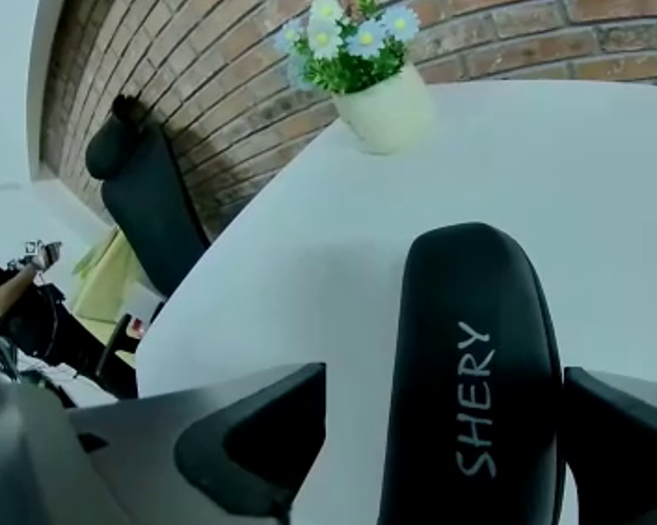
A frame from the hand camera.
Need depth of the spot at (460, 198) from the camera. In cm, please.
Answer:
21.2 cm.
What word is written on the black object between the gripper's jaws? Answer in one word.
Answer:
SHERY
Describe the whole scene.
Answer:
A gripper is positioned around a long black object with rounded corners and light lettering, over a white table. A pale pot of flowers stands near the table's edge, with a brick wall behind it. A black chair and part of a person's arm can be seen off to the left.
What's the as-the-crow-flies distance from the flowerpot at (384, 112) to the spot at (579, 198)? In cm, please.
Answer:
21.3 cm.
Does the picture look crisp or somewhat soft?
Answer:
Somewhat soft
